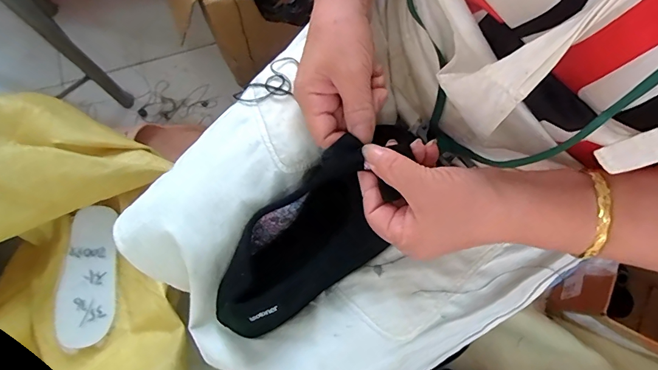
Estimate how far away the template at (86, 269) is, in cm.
58.1
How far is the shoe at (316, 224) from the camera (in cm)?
33.2
